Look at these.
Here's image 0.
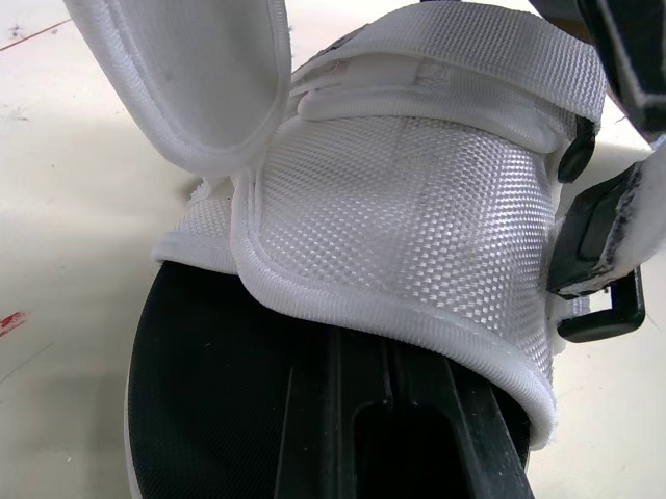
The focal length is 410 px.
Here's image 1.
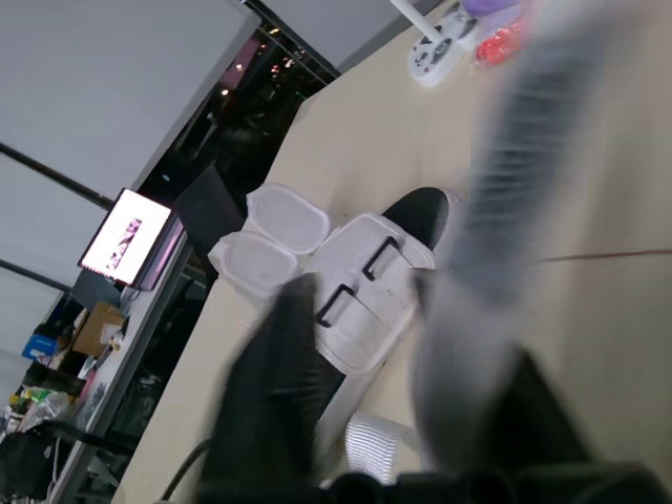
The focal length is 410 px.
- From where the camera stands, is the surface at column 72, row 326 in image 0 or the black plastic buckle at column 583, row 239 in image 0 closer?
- the black plastic buckle at column 583, row 239 in image 0
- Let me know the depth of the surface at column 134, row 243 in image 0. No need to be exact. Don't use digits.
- five inches
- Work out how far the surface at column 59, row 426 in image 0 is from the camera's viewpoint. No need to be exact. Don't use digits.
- four inches
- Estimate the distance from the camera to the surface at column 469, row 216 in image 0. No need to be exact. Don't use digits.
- three inches
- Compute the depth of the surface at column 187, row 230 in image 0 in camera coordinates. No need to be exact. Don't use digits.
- four inches
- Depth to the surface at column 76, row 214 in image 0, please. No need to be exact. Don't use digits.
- six inches
